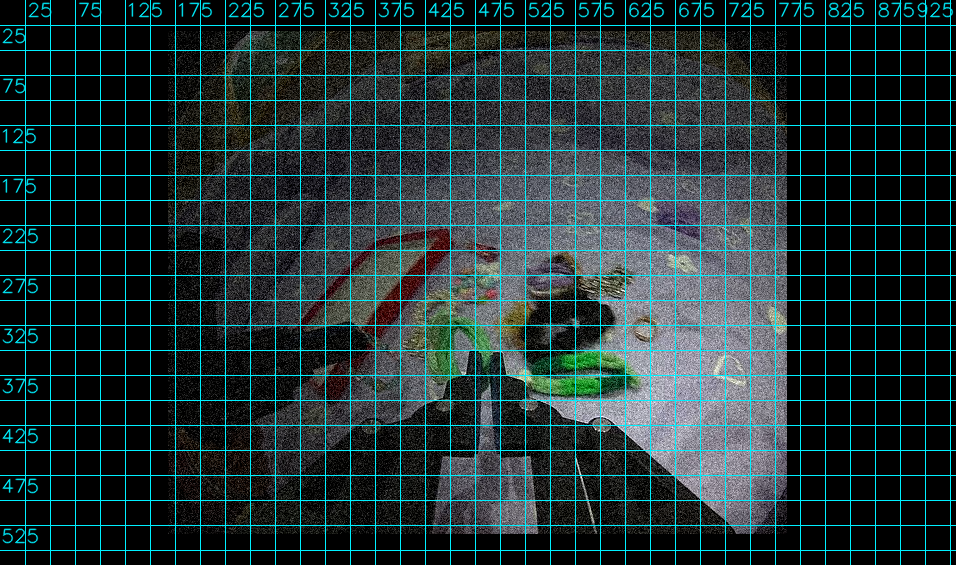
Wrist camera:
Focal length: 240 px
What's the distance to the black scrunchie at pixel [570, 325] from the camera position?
The camera is 0.189 m from the black scrunchie at pixel [570, 325].
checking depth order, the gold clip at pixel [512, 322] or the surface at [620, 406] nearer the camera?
The surface at [620, 406] is nearer the lens.
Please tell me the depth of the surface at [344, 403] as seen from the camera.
About 0.207 m.
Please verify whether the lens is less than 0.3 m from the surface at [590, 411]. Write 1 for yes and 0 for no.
1
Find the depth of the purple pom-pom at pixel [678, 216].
The camera is 0.216 m from the purple pom-pom at pixel [678, 216].
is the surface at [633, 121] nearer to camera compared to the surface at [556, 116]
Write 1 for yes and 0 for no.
1
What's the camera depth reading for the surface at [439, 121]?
Roughly 0.451 m.
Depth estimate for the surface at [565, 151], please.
Maybe 0.396 m.
